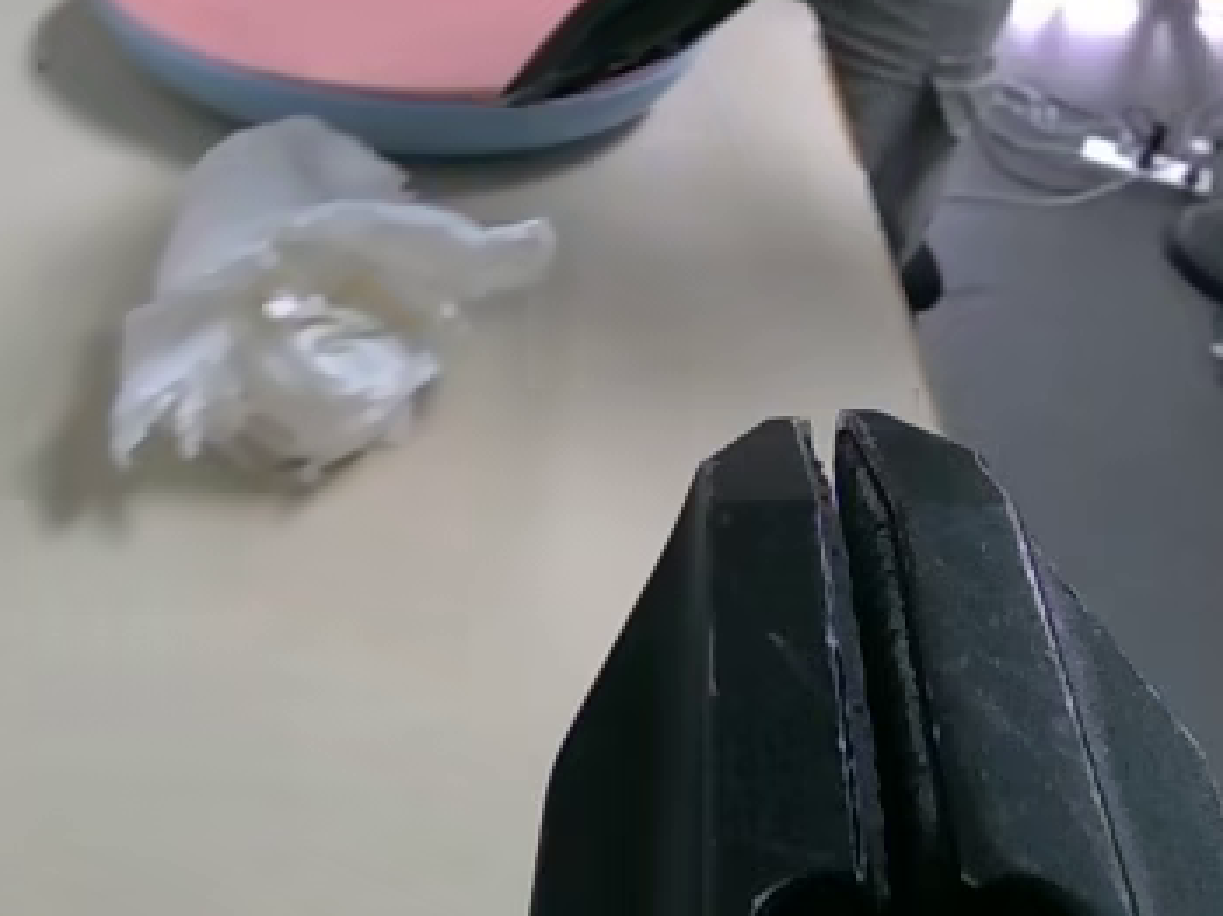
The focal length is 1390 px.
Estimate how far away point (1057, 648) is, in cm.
6.9
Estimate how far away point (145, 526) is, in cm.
25.4
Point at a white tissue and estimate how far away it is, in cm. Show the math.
Location: (312, 288)
Edge pixels: (262, 461), (394, 164)
Span in pixels = sqrt((394 - 262)^2 + (461 - 164)^2) = 325 px
Real span: about 6.5 cm
Distance from the camera = focal length * real span / span in pixels = 1390 * 6.5 / 325 = 27.8 cm
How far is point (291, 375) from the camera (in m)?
0.253
